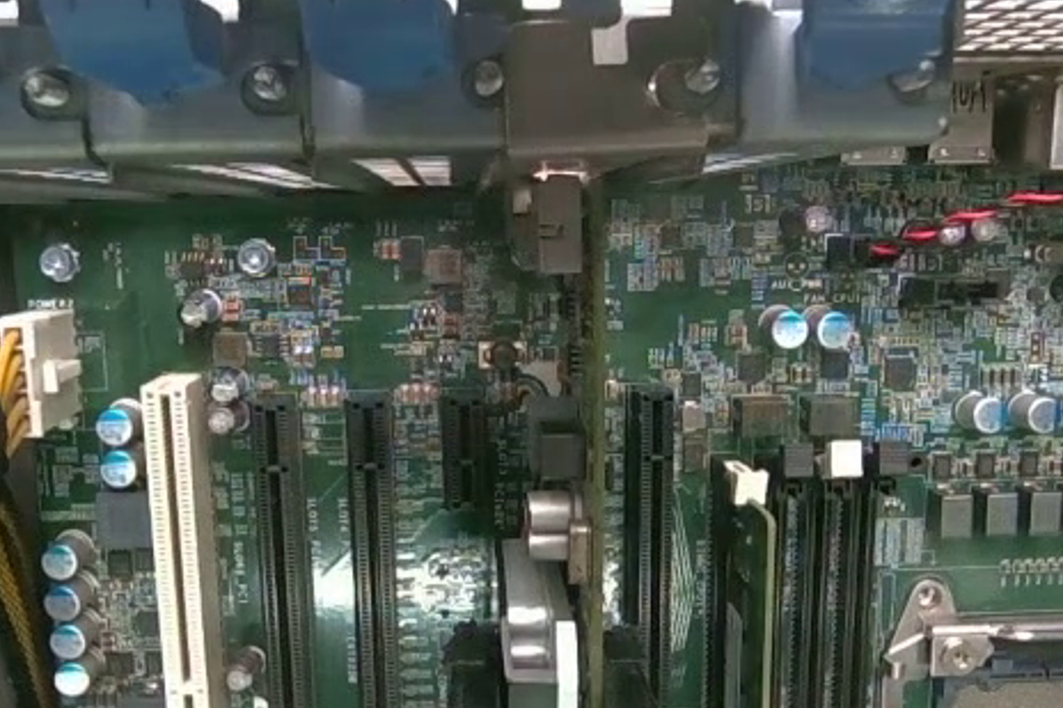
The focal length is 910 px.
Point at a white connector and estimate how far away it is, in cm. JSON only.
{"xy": [49, 333], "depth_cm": 17.9}
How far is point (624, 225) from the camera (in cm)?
19.6
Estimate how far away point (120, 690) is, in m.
0.205
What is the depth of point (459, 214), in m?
0.194
